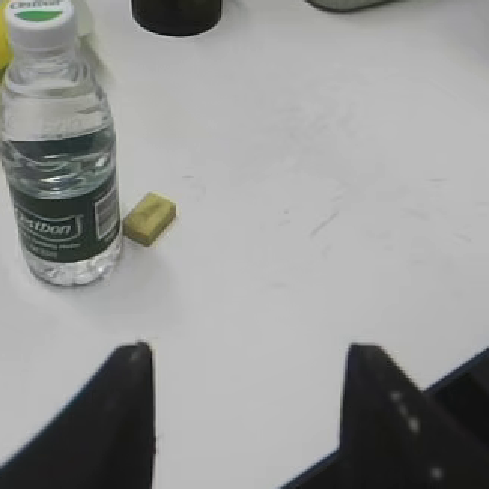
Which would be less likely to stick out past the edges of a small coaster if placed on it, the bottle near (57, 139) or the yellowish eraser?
the yellowish eraser
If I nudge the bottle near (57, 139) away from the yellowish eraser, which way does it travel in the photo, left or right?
left
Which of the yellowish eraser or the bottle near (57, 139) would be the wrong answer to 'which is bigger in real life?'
the yellowish eraser
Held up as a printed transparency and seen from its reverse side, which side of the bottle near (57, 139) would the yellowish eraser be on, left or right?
left
